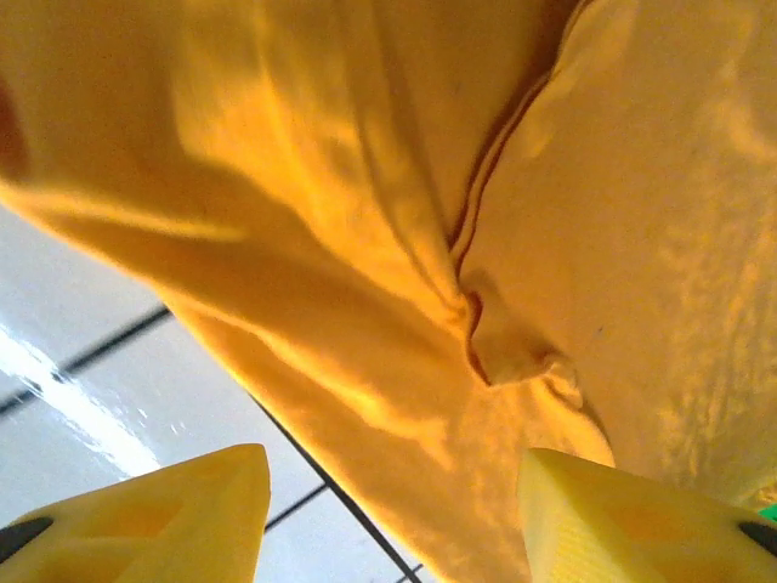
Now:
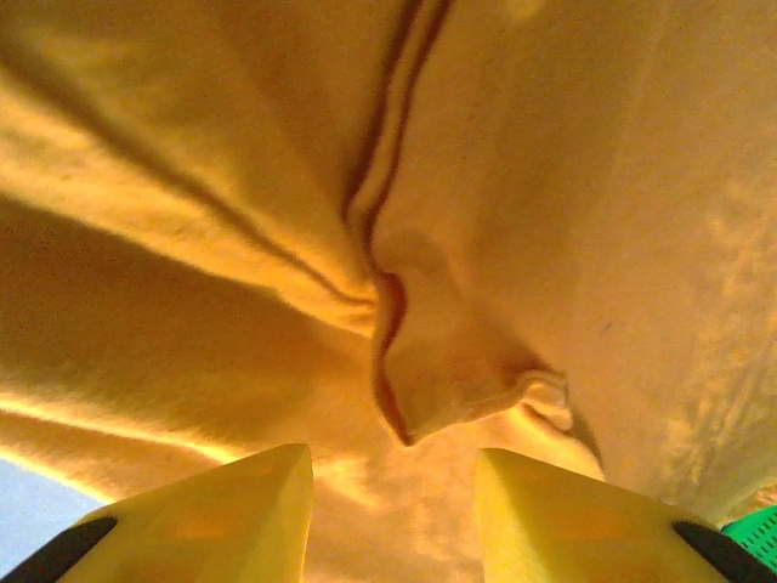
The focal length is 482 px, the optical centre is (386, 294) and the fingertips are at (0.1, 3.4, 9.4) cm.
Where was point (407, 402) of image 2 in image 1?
[486, 364]
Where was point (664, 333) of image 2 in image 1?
[642, 334]
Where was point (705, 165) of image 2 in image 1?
[650, 217]
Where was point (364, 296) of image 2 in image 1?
[458, 306]
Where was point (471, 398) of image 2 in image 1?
[519, 367]
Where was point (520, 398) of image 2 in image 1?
[545, 372]
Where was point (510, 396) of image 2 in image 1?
[540, 369]
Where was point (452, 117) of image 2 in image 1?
[502, 207]
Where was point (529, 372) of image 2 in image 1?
[550, 355]
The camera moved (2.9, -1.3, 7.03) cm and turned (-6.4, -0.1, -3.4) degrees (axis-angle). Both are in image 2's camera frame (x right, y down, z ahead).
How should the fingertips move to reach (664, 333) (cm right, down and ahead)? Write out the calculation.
Match in image 1: (642, 334)
Lens distortion: small
With the camera's turn undone = (642, 334) rotated by (6.4, 0.1, 3.4) degrees = (641, 295)
Disparity in y = 295 - 333 = -38 px
Pixels from centre = 295 - 294 = 1 px
Depth = (focal length * move down - pixels from centre * move ahead) / disparity = (482 * (-1.3) - 1 * 7.03) / (-38) = (-626.6 - 7.03) / (-38) = -633.63 / (-38) = 16.7 cm
Right of the camera ≈ 9.8 cm
Down from the camera ≈ 1.4 cm
From the fingertips = (right, down, depth) - fingertips = (9.8, 1.4, 16.7) - (0.1, 3.4, 9.4) = (9.7, -2.0, 7.3) cm
Would closing now pinch that exact spot? no
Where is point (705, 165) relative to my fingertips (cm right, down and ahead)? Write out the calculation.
Match in image 1: (650, 217)
Lens distortion: small
With the camera's turn undone = (650, 217) rotated by (6.4, 0.1, 3.4) degrees = (663, 177)
Disparity in x = 663 - 705 = -42 px
Pixels from centre = 663 - 386 = 277 px
Depth = (focal length * move right - pixels from centre * move ahead) / disparity = (482 * 2.9 - 277 * 7.03) / (-42) = (1397.8 - 1947.31) / (-42) = -549.51 / (-42) = 13.1 cm
Right of the camera = (x - centre x) * depth / focal length = (705 - 386) * 13.1 / 482 = 8.7 cm
Down from the camera = (y - centre y) * depth / focal length = (165 - 294) * 13.1 / 482 = -3.5 cm
From the fingertips = (right, down, depth) - fingertips = (8.7, -3.5, 13.1) - (0.1, 3.4, 9.4) = (8.6, -6.9, 3.7) cm
Would closing now pinch that exact spot? no
